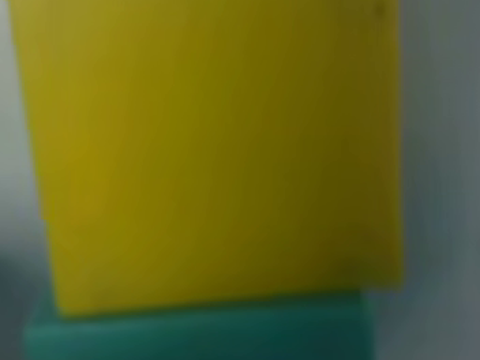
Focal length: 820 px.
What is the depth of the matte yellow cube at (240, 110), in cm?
9.3
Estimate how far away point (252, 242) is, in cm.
9.8
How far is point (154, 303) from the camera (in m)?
0.10
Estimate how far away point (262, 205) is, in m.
0.10
